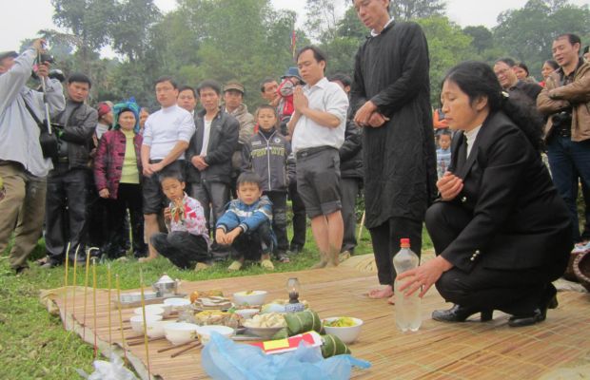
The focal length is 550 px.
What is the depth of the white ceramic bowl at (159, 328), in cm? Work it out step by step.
Edges: (147, 324), (174, 323)
Actual size ≈ 13.2 cm
Size in pixels = √((174 − 147)² + (324 − 323)²) = 27 px
Depth = focal length × actual size / size in pixels = 550 × 13.2 / 27 = 268.9 cm
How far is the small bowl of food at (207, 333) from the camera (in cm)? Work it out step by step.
Edges: (197, 338), (234, 329)
Actual size ≈ 17.6 cm
Size in pixels = √((234 − 197)² + (338 − 329)²) = 38 px
Depth = focal length × actual size / size in pixels = 550 × 17.6 / 38 = 254.7 cm
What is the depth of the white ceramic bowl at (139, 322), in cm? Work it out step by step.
Edges: (129, 318), (162, 318)
Actual size ≈ 16.5 cm
Size in pixels = 162 − 129 = 33 px
Depth = focal length × actual size / size in pixels = 550 × 16.5 / 33 = 275.0 cm
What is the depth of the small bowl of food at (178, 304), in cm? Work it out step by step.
Edges: (163, 305), (190, 302)
Actual size ≈ 16.4 cm
Size in pixels = √((190 − 163)² + (305 − 302)²) = 27 px
Depth = focal length × actual size / size in pixels = 550 × 16.4 / 27 = 334.1 cm
